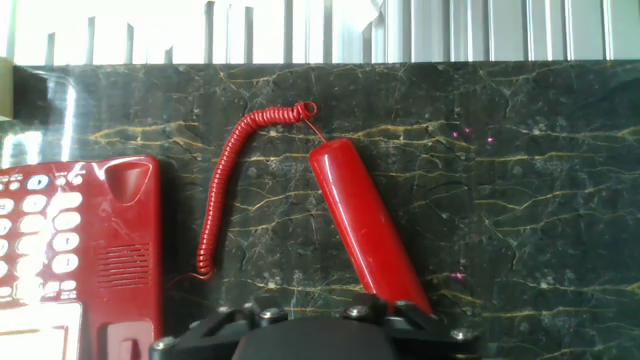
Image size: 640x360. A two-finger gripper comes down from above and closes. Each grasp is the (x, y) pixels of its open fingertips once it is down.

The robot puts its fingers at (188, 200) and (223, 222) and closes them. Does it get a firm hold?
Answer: No

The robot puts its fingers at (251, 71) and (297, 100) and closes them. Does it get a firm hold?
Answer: No

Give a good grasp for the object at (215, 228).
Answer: [[207, 162], [241, 184]]

